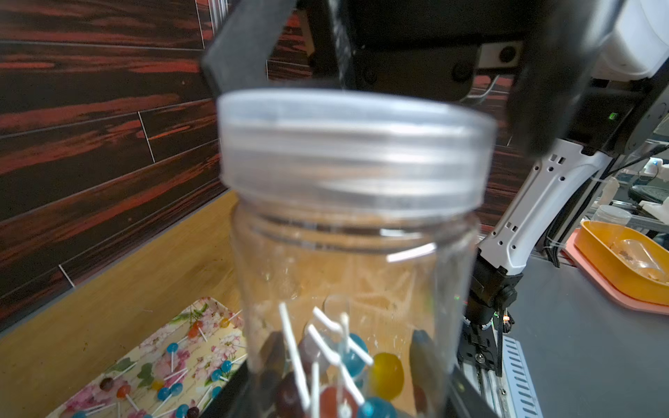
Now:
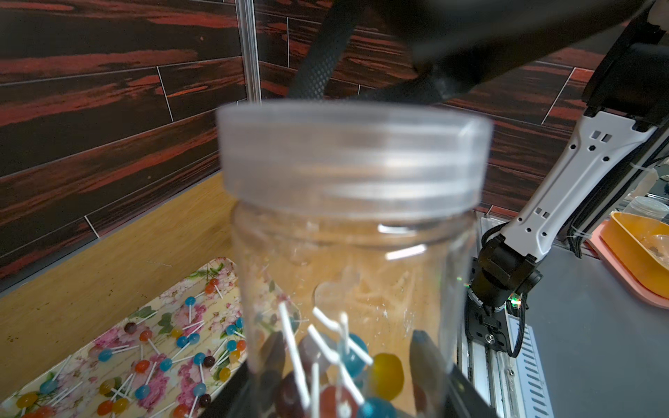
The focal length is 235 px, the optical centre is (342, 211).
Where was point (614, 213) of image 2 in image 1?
[583, 222]
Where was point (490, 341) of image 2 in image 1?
[480, 360]
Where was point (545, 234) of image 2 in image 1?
[514, 247]
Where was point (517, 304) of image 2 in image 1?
[504, 319]
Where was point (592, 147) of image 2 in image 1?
[550, 168]
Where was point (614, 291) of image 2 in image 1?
[592, 297]
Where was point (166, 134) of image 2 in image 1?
[148, 175]
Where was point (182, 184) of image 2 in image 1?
[164, 223]
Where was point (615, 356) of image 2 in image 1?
[600, 363]
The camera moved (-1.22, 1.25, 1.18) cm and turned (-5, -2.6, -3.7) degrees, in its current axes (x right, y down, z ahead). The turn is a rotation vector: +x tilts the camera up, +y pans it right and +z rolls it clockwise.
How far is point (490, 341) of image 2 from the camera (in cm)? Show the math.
Match in image 1: (480, 360)
Lens distortion: small, but non-square pixels can throw off triangulation
Depth by eye ≈ 39.7 cm
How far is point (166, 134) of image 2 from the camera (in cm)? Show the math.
Match in image 1: (148, 175)
Lens distortion: small
With the camera's turn undone = (148, 175) rotated by (5, 2.6, 3.7) degrees = (165, 143)
Shift in y = 143 − 134 = 9 px, too small to triangulate
Depth by eye ≈ 54.4 cm
